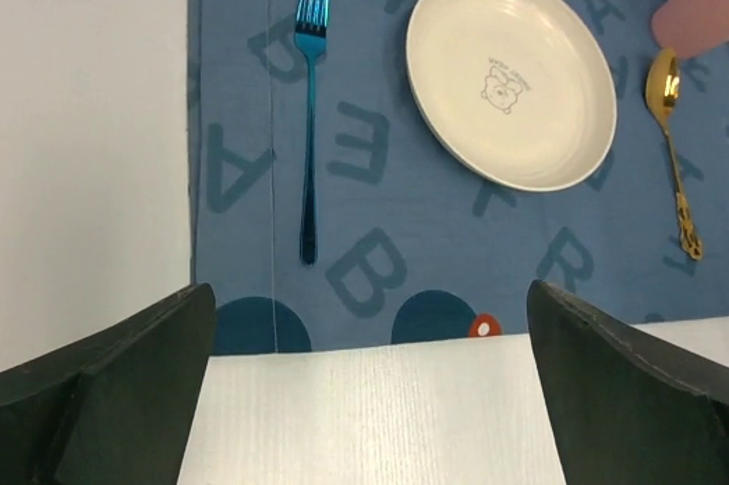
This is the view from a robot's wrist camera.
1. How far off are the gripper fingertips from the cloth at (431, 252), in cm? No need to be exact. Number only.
25
